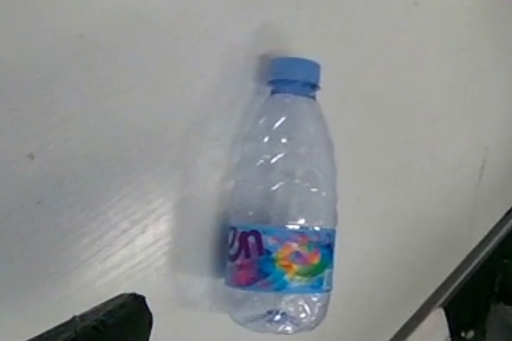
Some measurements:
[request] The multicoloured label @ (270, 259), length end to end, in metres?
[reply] 0.061 metres
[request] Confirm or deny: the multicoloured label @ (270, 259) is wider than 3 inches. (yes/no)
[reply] no
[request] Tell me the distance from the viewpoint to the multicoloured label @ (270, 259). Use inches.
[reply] 13.8 inches
